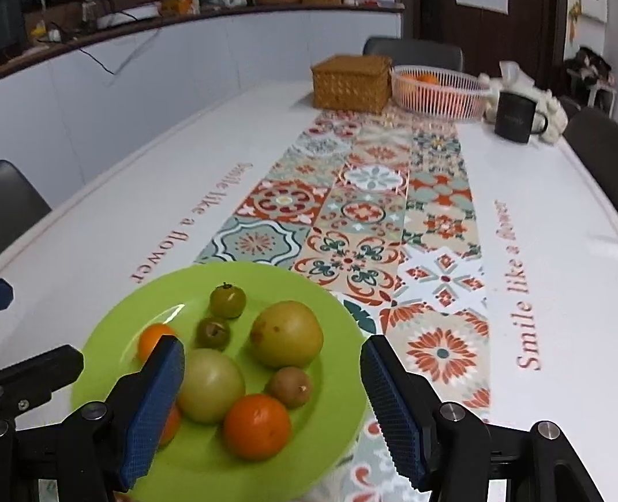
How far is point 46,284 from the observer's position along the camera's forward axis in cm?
32.0

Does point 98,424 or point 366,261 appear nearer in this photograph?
point 98,424

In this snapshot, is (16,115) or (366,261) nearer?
(366,261)

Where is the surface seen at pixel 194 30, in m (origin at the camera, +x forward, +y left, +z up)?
(1.311, 0.487, 0.987)

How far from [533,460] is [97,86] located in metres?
1.286

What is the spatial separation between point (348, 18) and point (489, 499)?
184.0 cm

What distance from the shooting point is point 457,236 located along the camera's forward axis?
1.251ft

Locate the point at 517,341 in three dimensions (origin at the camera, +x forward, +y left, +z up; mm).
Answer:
(265, -184, -78)

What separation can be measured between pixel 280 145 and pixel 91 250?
35.3cm

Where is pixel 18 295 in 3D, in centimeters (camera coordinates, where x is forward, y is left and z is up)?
(30.3, 32.8, -5.3)

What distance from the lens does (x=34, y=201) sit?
44.2 cm

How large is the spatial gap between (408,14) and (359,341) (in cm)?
196.0

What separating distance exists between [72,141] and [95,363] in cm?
98.3

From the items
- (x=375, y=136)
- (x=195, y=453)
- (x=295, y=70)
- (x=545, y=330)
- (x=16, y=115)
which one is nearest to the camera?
(x=195, y=453)

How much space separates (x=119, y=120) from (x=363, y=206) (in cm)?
104.8

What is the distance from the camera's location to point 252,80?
1.790 meters

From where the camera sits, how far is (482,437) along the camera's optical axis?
0.069m

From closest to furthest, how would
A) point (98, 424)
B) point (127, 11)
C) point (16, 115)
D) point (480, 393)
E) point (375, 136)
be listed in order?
point (98, 424) < point (480, 393) < point (375, 136) < point (16, 115) < point (127, 11)

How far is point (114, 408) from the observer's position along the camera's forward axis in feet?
0.244

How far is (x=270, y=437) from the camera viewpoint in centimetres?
18.1

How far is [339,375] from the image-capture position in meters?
0.232

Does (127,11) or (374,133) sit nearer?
(374,133)

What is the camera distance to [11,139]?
27.15 inches
